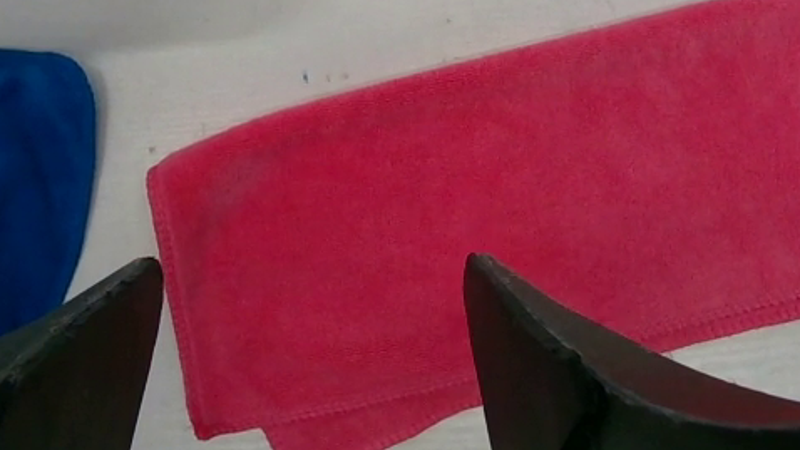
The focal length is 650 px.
Tapping the cloth at pixel 668,169 on its left edge sends it which way, away from the centre or toward the centre of the image?

away from the centre

Would a gripper entering from the right border of the photo reach the cloth at pixel 668,169 sooner than one entering from the left border?

yes

